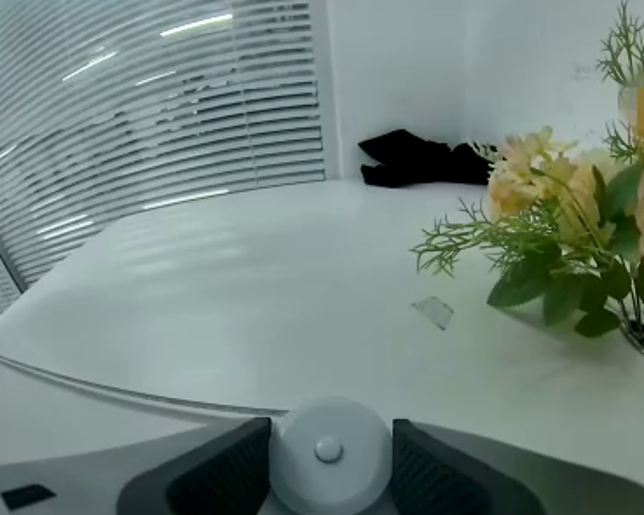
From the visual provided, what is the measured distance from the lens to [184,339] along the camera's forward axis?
0.548ft

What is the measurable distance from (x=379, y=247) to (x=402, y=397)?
166mm

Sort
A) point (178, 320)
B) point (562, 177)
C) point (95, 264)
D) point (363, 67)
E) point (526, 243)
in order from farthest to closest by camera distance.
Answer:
point (363, 67) > point (95, 264) > point (178, 320) > point (526, 243) > point (562, 177)

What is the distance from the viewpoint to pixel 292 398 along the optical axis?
0.119 m

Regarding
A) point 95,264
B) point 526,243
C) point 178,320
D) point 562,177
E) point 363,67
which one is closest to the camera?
point 562,177

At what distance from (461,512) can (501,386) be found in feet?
0.289

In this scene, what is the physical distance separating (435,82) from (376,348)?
56.6cm

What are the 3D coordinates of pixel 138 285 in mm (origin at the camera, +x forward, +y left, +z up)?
(248, 194, -25)

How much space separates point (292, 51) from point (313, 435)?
1.995 feet

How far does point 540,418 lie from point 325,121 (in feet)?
1.833

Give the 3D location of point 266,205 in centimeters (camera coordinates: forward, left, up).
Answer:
(44.9, 9.6, 9.1)

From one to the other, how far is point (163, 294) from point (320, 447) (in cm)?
20.9

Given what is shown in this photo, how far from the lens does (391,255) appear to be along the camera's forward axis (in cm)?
24.0

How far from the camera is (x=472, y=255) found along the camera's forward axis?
8.85 inches

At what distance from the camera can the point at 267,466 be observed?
0.269ft

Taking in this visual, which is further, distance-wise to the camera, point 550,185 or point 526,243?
point 526,243

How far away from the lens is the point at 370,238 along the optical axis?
279mm

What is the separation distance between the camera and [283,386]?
127 mm

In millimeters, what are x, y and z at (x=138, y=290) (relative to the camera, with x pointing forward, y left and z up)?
(237, 186, -30)

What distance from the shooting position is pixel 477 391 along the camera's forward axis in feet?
0.354

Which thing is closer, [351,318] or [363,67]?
[351,318]

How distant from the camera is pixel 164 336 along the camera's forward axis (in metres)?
0.172

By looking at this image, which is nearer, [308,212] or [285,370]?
[285,370]
